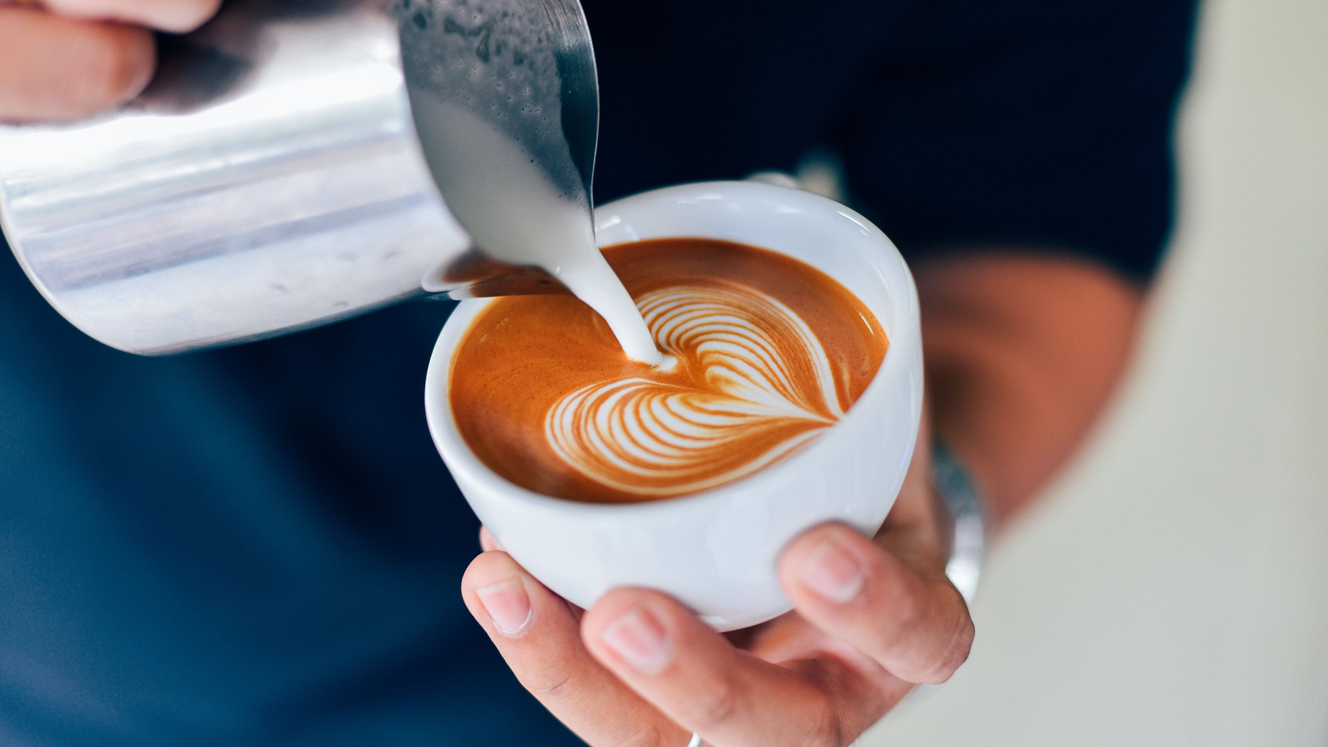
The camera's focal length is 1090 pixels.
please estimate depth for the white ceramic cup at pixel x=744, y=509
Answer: ~18.1 cm.
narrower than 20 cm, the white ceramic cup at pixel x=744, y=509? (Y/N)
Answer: Y.
